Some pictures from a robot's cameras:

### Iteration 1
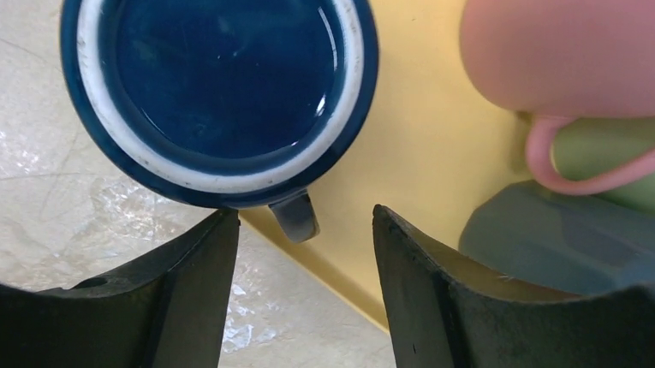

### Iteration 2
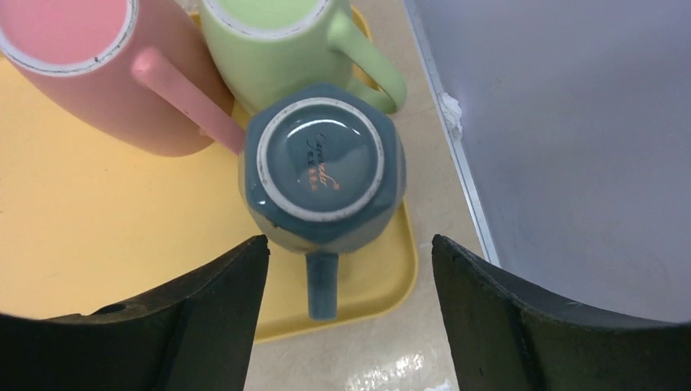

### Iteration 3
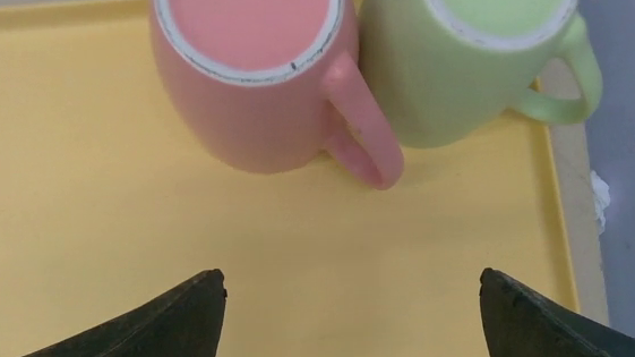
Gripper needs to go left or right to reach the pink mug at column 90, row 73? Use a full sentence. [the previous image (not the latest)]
The pink mug at column 90, row 73 lies to the gripper's left.
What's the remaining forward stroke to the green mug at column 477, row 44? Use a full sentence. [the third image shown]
Along where the gripper points, the separation between its tips and the green mug at column 477, row 44 is 0.068 meters.
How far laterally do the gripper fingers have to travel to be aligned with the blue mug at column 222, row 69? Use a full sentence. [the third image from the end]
Measured sideways from the fingers, the position of the blue mug at column 222, row 69 is 0.021 meters to the left.
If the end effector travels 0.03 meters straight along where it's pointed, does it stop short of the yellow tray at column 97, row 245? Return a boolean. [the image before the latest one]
True
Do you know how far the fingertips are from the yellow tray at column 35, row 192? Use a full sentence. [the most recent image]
The gap between the jaw tips and the yellow tray at column 35, row 192 is about 0.178 meters.
